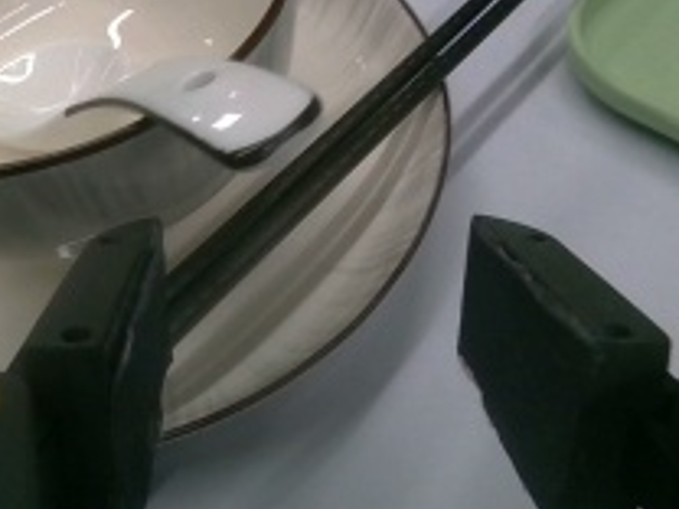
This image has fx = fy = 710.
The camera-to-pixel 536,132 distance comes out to 214 mm.
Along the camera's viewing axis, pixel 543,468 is 84 mm out.
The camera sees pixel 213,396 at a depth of 149 mm.
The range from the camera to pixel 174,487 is 157 mm.
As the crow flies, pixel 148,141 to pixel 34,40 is 90 mm.
